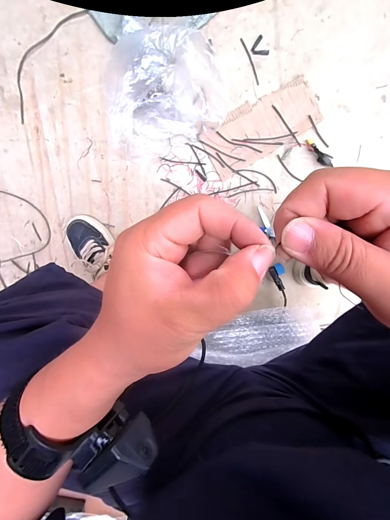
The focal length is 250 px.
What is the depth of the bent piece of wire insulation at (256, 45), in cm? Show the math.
Endpoints: (260, 34), (260, 55)
True size ≈ 5.2 cm
Apparent size = 55 − 34 = 21 px
Depth = focal length × true size / apparent size = 250 × 5.2 / 21 = 61.9 cm
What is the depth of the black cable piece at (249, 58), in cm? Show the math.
Endpoints: (241, 37), (259, 84)
True size ≈ 12.5 cm
Apparent size = √((259 − 241)² + (84 − 37)²) = 50 px
Depth = focal length × true size / apparent size = 250 × 12.5 / 50 = 62.5 cm
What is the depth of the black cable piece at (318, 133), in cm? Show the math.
Endpoints: (307, 115), (327, 147)
True size ≈ 9.6 cm
Apparent size = √((327 − 307)² + (147 − 115)²) = 38 px
Depth = focal length × true size / apparent size = 250 × 9.6 / 38 = 63.2 cm
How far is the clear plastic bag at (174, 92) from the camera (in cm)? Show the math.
Endpoints: (162, 26), (162, 157)
True size ≈ 29.3 cm
Apparent size = 157 − 26 = 131 px
Depth = focal length × true size / apparent size = 250 × 29.3 / 131 = 55.9 cm
